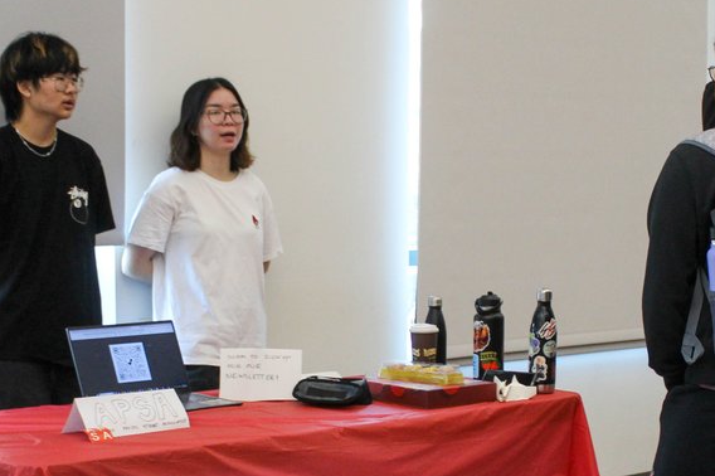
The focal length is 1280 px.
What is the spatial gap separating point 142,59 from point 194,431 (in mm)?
1390

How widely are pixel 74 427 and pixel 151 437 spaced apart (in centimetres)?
15

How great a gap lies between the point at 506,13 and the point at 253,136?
113 cm

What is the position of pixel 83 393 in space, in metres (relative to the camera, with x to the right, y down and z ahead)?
(-0.55, 0.31, 2.57)

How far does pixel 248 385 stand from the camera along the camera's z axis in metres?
2.96

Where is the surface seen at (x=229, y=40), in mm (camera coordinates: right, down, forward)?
(-375, -578, 3772)

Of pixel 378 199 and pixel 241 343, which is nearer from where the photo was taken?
pixel 241 343

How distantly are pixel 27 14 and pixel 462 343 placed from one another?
6.00 ft

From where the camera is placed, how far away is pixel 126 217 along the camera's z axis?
3.58 meters

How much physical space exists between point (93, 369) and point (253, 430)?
1.15 ft

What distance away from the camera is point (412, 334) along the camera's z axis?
3.24 meters

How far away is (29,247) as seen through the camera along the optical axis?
3.15 metres

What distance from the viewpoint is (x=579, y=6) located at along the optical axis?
4.70 metres

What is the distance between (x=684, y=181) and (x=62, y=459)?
1252mm

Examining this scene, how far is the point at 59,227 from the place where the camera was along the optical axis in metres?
3.20

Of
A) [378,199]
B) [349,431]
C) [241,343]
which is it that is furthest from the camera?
[378,199]

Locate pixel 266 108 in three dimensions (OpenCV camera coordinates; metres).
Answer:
(-0.27, -0.39, 3.86)

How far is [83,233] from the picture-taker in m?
3.27

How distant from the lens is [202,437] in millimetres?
2510

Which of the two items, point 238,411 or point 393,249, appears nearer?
point 238,411

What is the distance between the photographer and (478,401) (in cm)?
301

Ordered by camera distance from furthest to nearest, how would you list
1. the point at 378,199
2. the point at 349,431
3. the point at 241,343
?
the point at 378,199 → the point at 241,343 → the point at 349,431

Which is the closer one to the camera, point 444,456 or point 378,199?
point 444,456
